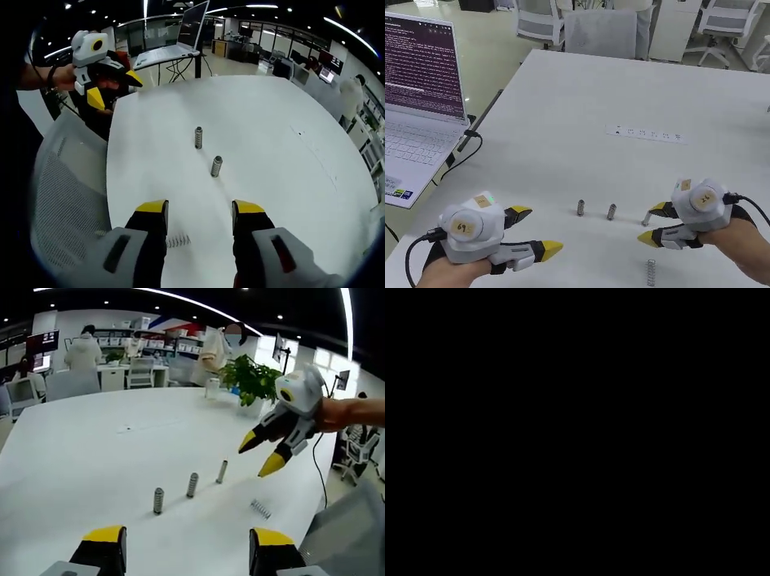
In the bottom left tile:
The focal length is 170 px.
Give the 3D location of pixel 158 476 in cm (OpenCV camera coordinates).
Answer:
(-7.6, 10.0, 37.0)

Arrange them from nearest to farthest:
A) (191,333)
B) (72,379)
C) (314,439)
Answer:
1. (314,439)
2. (72,379)
3. (191,333)

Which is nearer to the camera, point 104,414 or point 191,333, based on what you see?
point 104,414

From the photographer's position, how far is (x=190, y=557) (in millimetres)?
210

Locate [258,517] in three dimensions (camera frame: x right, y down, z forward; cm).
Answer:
(13.6, 17.0, 30.0)

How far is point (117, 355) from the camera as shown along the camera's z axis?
3.03 metres

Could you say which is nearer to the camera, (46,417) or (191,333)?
(46,417)

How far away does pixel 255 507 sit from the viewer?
32.4 centimetres

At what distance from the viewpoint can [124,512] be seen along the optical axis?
0.876 ft

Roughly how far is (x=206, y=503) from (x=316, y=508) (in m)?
0.30

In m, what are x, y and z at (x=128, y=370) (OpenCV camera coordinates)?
(-1.131, -1.124, 2.806)

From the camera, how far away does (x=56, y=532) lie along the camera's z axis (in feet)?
0.60

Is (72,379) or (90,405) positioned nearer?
(90,405)

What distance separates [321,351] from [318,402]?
5952 mm

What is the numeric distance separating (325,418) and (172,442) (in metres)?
0.42

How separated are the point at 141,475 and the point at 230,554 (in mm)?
249

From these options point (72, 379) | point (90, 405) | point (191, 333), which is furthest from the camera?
point (191, 333)

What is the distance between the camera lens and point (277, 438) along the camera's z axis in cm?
30.0

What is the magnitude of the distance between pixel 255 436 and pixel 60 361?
5.83m

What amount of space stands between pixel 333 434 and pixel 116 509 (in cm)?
158.5

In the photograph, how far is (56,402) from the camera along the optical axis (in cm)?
74.6

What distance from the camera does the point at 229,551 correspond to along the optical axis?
22.5 centimetres

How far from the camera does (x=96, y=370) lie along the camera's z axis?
1.20 m
